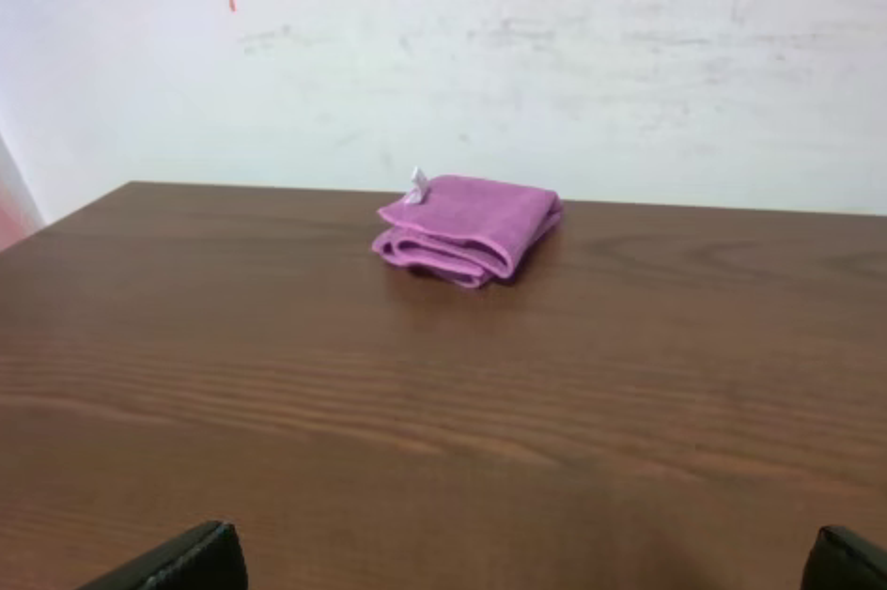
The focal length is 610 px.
<question>What's the left-right separation from the fingertips to the purple cloth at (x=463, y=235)? (in centimetres)</question>
<answer>Left 4.2cm</answer>
<question>What's the left-right separation from the fingertips to the white tag? (in centimetres)</question>
<answer>Left 8.6cm</answer>
<question>How far to go forward till I'm level with the white tag? (in centimetres)</question>
<answer>Approximately 43.0cm</answer>
<question>How far away from the viewer does the purple cloth sit? (in centimetres)</question>
<answer>Approximately 45.2cm</answer>
